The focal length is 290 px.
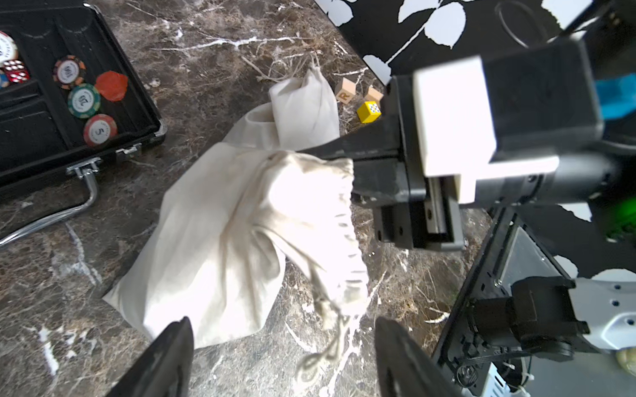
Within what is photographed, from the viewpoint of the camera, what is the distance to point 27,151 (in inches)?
10.38

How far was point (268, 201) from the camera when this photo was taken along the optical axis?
13.1 cm

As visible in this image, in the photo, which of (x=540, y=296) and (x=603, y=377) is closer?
(x=540, y=296)

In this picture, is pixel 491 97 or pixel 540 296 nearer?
pixel 491 97

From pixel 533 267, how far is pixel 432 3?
55.7 cm

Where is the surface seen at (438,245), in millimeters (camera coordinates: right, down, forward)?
(65, 24, 171)

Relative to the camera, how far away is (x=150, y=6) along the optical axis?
413 millimetres

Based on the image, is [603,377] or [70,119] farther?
[603,377]

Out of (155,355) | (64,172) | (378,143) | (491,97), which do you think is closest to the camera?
(155,355)

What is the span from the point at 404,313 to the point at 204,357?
0.291 meters

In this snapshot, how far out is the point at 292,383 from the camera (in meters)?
0.343

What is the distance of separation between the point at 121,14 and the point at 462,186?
19.86 inches

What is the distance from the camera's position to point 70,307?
25.5 centimetres

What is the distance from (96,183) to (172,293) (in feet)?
0.618

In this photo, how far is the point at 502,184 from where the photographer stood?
18.2 cm

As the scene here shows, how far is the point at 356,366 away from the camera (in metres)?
0.392

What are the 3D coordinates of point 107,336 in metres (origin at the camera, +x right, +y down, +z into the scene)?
(-0.204, 0.125, 0.264)

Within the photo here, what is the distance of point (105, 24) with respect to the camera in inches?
12.92

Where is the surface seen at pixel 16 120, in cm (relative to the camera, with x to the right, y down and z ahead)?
(-32.9, -7.9, 26.6)

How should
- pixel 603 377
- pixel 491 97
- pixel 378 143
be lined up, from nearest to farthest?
pixel 491 97 < pixel 378 143 < pixel 603 377

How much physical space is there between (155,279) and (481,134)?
0.641 ft

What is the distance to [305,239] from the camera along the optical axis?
0.131 meters

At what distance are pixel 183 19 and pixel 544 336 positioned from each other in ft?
2.215
